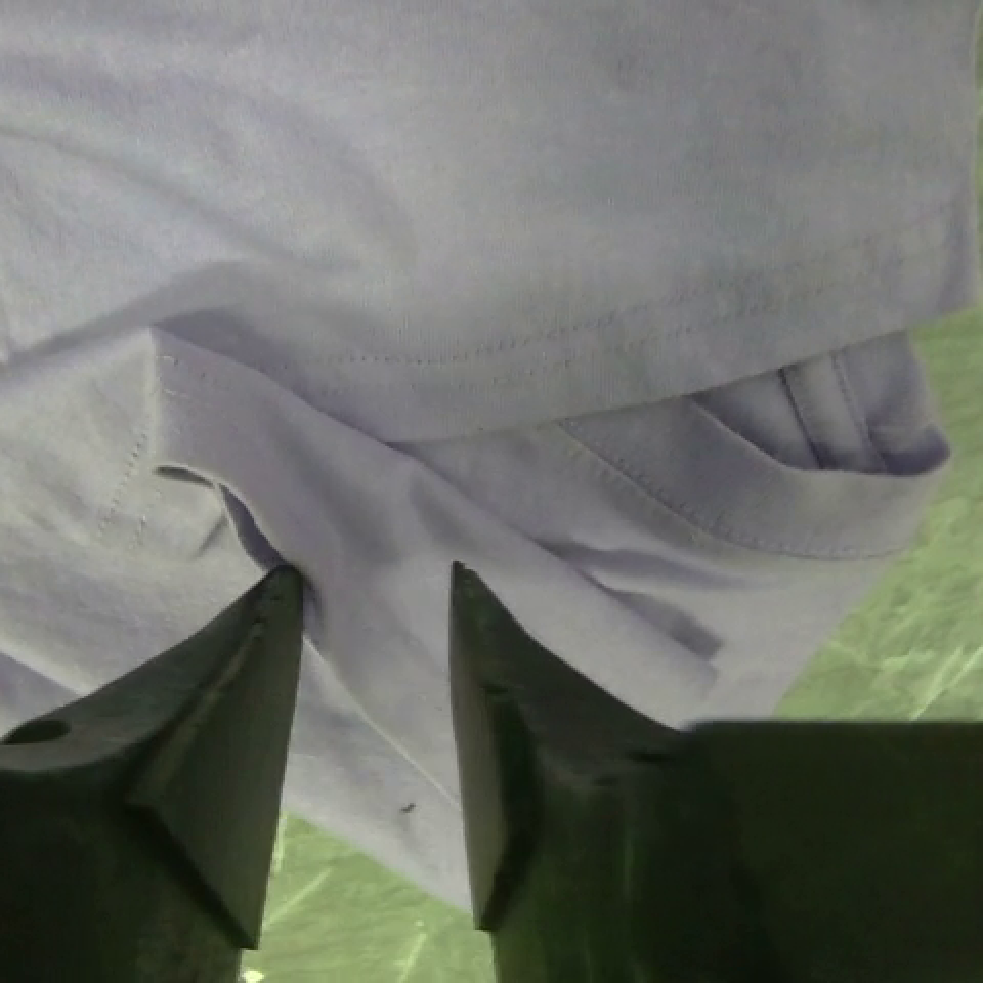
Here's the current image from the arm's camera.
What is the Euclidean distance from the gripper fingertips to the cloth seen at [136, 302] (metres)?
Around 0.072 m.
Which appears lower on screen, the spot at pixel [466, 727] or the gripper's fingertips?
The spot at pixel [466, 727].
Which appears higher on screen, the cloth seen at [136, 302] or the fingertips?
The cloth seen at [136, 302].
